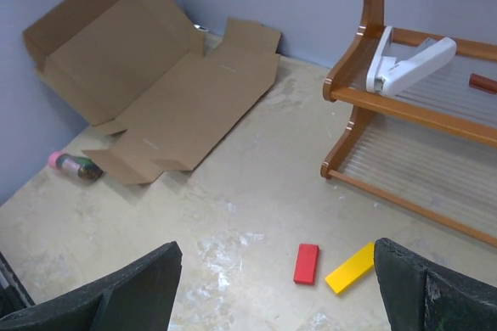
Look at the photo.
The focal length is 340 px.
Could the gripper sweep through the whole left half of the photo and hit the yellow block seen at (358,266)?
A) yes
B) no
B)
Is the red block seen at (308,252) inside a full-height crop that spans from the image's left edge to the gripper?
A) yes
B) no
B)
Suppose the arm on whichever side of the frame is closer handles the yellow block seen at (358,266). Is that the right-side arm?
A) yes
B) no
A)
